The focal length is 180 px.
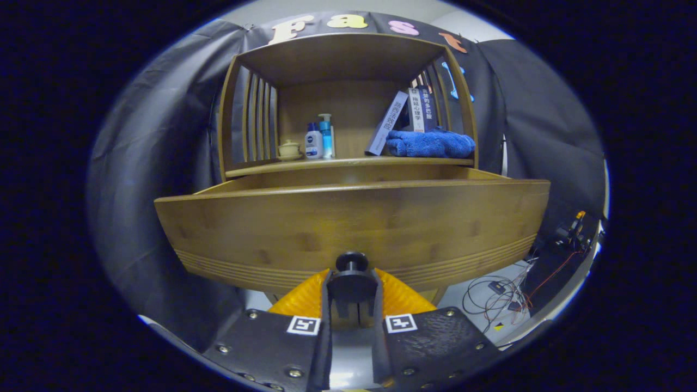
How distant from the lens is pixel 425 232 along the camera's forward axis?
0.150 metres

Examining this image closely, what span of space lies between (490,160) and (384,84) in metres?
0.747

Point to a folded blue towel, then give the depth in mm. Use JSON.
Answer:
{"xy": [429, 144], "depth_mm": 297}

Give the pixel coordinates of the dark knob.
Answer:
(351, 261)

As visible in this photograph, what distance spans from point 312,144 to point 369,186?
46.2cm

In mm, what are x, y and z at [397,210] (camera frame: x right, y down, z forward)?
(37, 7, 142)

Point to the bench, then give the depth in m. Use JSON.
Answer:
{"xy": [348, 161], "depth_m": 0.309}

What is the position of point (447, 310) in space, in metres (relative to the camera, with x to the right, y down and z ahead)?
(0.048, 0.062, 0.064)

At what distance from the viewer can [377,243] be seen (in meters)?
0.151

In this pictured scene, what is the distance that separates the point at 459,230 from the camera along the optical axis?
0.495ft

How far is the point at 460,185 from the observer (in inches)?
5.40

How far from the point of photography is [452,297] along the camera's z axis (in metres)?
0.705

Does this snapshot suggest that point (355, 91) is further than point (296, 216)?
Yes

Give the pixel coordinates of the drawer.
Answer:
[348, 182]

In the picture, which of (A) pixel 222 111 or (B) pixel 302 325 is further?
(A) pixel 222 111

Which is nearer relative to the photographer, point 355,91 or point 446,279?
point 446,279

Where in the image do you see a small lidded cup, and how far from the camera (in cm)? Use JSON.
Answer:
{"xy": [289, 148], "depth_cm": 52.6}

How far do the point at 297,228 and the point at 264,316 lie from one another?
3.60 inches

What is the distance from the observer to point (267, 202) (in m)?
0.139

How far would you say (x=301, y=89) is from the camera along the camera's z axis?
53.3 centimetres

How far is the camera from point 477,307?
57.0 cm

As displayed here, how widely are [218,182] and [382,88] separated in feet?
2.697
